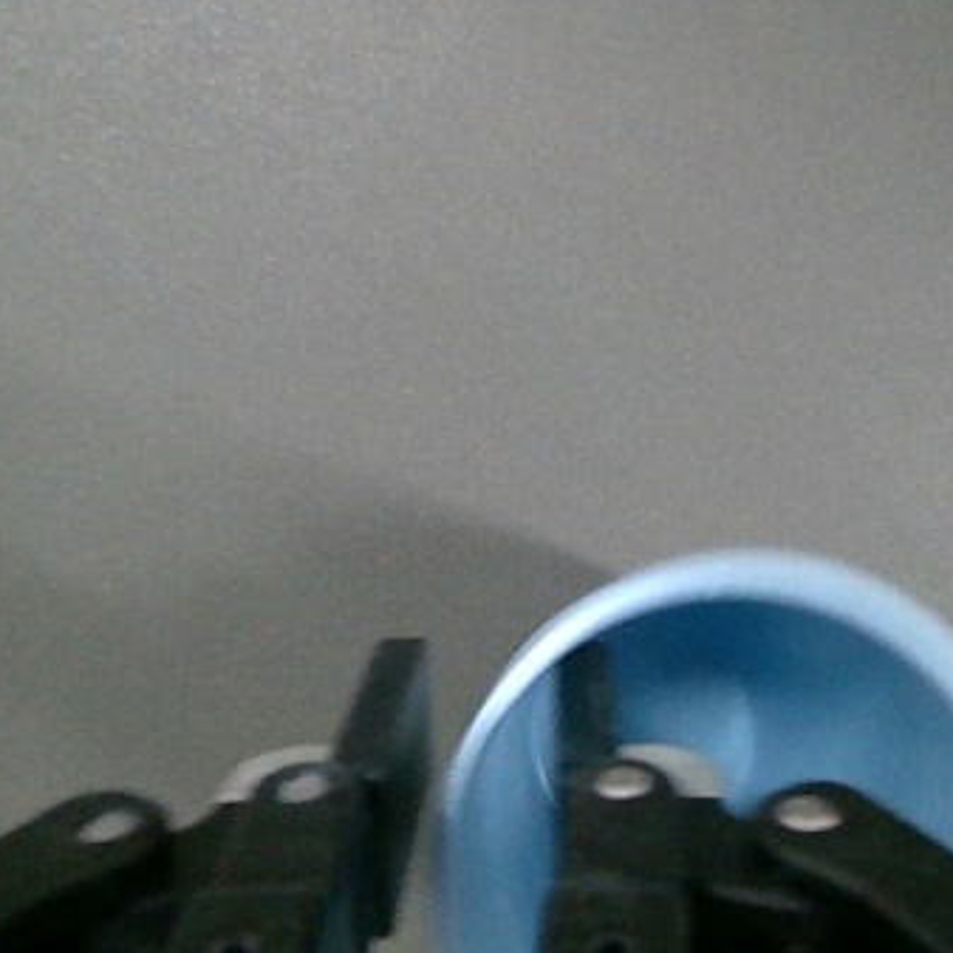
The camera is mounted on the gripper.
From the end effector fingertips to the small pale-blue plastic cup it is 7.1 centimeters.
